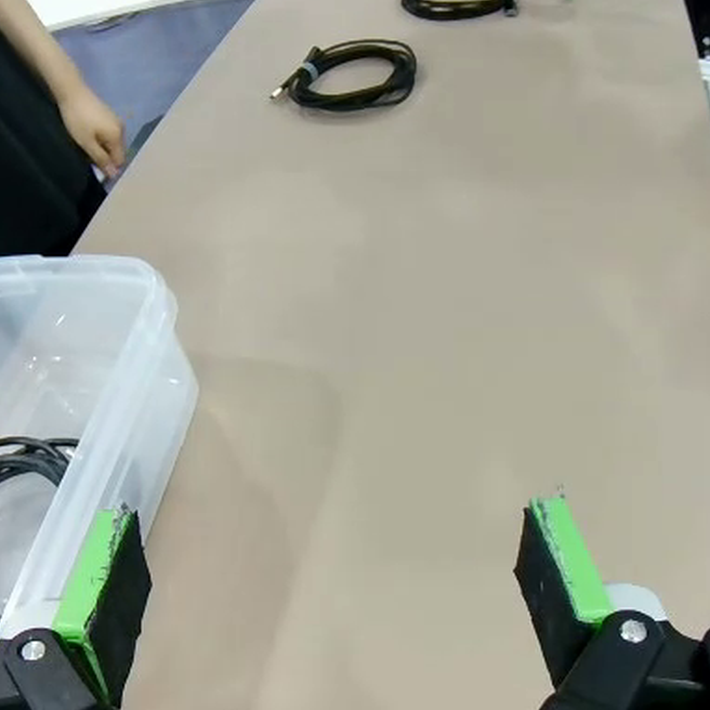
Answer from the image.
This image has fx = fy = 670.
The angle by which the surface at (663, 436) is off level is 0 deg.
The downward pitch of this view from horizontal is 52 deg.
